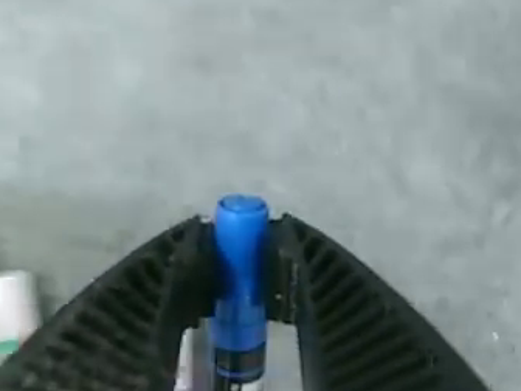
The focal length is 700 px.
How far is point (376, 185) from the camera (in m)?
0.239
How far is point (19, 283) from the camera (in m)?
0.244
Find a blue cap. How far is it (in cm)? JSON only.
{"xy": [241, 216], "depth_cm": 13.4}
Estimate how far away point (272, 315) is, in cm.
13.6
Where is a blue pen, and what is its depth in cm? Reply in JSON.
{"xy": [238, 326], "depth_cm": 13.6}
